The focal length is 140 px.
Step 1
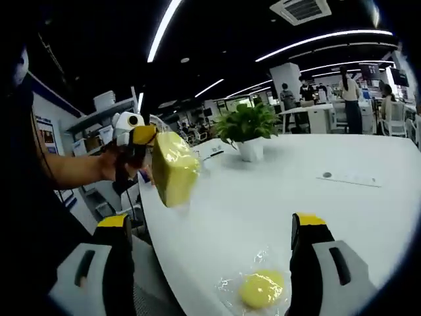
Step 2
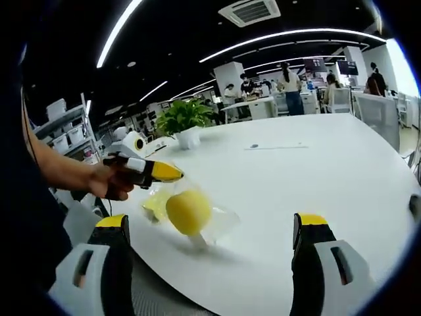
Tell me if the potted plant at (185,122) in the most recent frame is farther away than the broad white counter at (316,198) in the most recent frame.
Yep.
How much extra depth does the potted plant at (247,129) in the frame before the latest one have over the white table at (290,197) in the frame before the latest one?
Approximately 315 mm.
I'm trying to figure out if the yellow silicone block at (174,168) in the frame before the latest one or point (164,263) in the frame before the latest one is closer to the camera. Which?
The yellow silicone block at (174,168) in the frame before the latest one, by the look of it.
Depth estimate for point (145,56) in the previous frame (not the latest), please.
Depth: 2241 mm.
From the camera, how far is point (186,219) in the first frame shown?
It's about 454 mm away.
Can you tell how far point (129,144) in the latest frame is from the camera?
252 mm, roughly.
